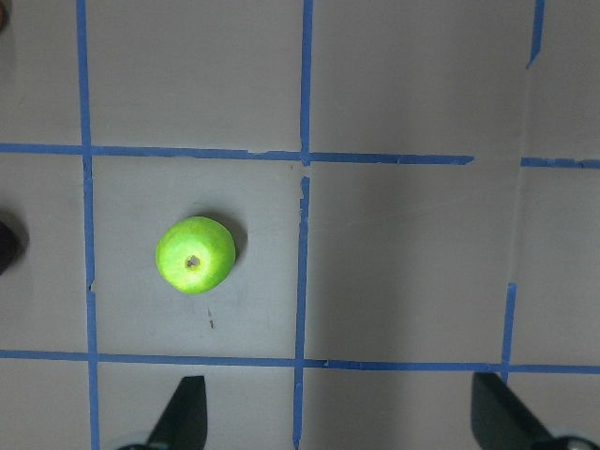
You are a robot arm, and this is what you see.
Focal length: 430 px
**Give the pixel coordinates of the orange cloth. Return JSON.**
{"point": null}

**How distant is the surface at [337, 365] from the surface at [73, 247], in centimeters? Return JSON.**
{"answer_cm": 32.9}

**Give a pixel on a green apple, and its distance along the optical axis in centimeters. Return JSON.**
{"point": [195, 254], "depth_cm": 42.3}

